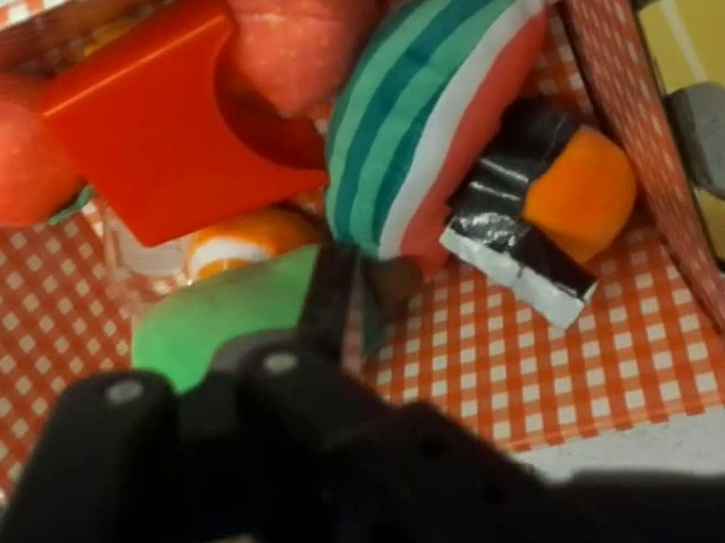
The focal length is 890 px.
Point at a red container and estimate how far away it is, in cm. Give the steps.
Position in the image: (163, 125)
Opposite edges: (123, 37), (236, 217)
Apparent size = sqrt((236 - 123)**2 + (217 - 37)**2) = 213 px
Real size ~ 6.8 cm
Distance = focal length * real size / apparent size = 890 * 6.8 / 213 = 28.4 cm
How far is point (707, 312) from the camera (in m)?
0.273
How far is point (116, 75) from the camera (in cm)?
26.4
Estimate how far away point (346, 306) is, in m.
0.133
